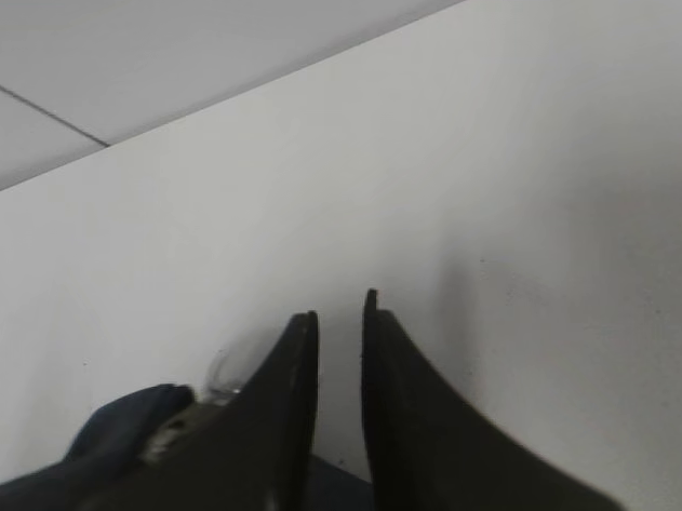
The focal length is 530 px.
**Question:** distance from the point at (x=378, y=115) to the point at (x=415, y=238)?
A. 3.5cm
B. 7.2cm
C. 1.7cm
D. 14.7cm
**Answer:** B

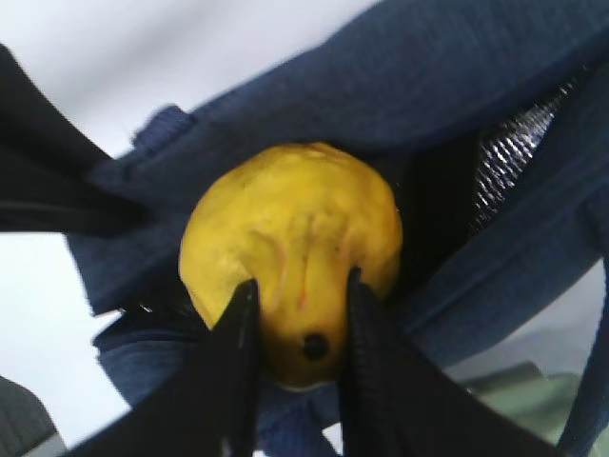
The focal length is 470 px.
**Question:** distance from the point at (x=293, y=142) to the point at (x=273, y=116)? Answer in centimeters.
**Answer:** 0.9cm

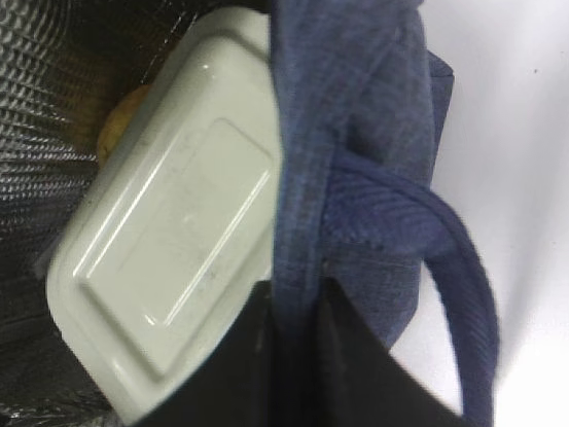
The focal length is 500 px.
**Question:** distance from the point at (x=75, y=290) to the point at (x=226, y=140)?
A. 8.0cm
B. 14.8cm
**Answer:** A

